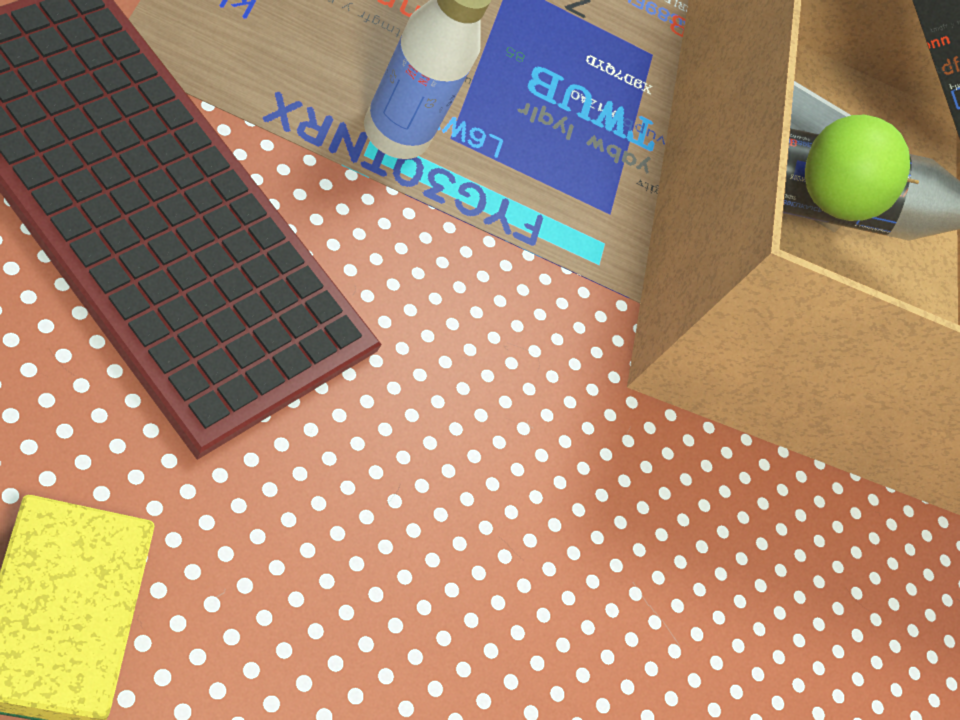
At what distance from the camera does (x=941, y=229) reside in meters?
0.840

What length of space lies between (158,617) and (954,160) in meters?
0.738

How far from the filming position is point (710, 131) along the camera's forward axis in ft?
2.670

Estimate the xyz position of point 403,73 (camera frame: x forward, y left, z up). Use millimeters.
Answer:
(744, 47, 175)

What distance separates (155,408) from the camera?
670mm

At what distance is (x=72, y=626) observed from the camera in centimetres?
57.3

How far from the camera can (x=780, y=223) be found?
0.661 meters

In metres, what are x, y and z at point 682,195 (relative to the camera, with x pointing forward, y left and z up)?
(0.821, -0.136, 0.111)

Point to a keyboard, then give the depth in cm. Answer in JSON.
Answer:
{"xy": [161, 226], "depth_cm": 70.2}

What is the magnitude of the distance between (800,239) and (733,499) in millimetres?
228

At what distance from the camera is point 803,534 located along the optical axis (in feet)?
2.586

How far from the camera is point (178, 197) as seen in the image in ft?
2.343

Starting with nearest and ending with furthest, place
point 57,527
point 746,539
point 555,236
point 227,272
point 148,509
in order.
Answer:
1. point 57,527
2. point 148,509
3. point 227,272
4. point 746,539
5. point 555,236

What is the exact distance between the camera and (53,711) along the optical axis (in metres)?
0.557

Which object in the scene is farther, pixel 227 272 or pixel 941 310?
pixel 941 310

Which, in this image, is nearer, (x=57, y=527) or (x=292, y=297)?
(x=57, y=527)

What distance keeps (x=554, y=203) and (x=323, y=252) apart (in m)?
0.174

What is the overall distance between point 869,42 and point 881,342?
1.290 feet
